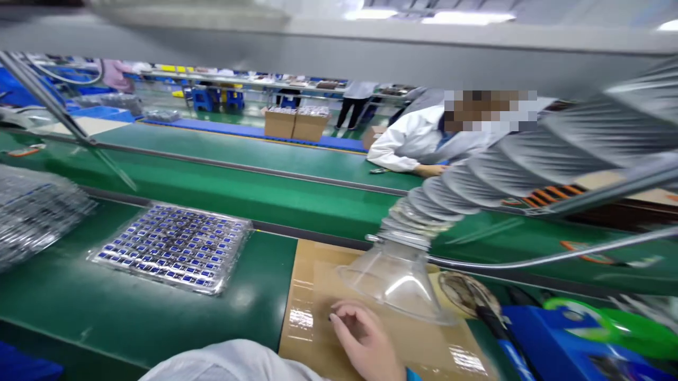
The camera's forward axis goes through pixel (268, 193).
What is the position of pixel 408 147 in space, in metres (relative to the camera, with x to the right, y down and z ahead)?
(0.697, -0.308, 0.841)

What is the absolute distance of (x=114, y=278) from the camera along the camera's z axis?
36.8cm

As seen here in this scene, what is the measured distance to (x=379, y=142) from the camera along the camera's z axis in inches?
34.02

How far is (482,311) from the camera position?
316mm

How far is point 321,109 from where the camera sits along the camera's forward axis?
2335mm

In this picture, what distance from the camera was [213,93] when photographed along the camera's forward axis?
4.529m

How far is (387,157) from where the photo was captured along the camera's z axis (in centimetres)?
86.6

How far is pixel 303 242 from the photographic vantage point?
466mm

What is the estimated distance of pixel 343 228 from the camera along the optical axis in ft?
1.704

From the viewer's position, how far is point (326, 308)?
14.45 inches
